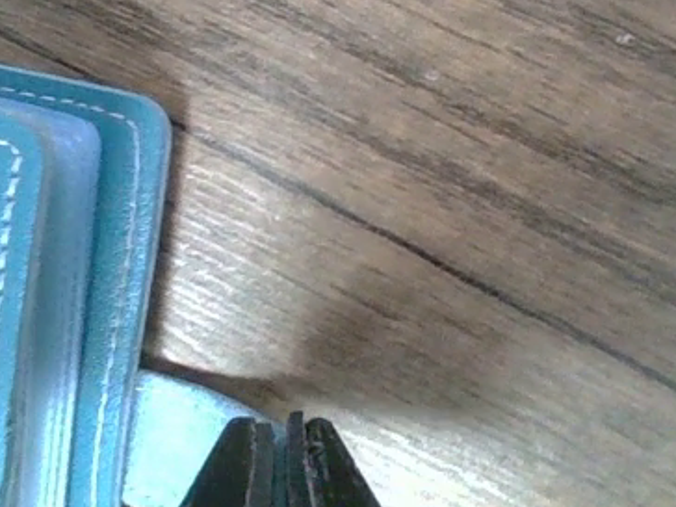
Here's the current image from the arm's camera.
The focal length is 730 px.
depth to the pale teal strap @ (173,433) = 108 millimeters.
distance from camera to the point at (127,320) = 97 millimeters.
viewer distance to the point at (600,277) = 98 millimeters.
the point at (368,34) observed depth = 91 millimeters.
